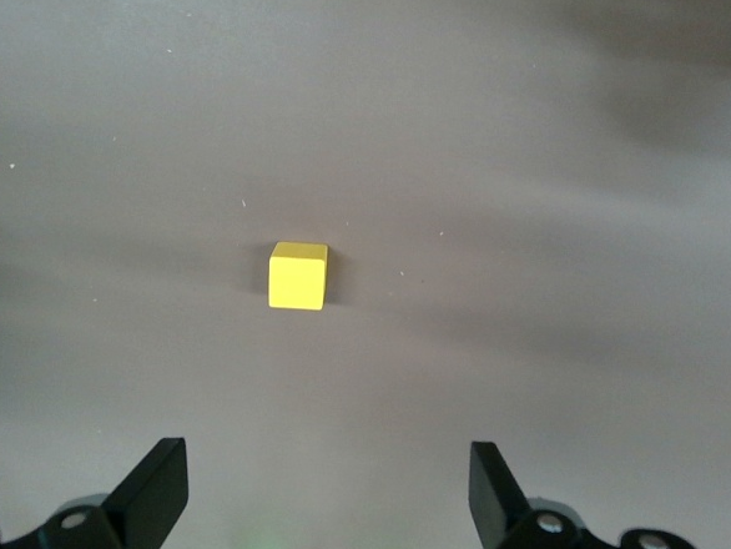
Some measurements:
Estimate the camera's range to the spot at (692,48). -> 40.7 centimetres
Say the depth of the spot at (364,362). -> 52.3 centimetres
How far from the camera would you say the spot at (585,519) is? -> 59.6 centimetres
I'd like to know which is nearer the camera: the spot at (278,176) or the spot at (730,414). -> The spot at (278,176)
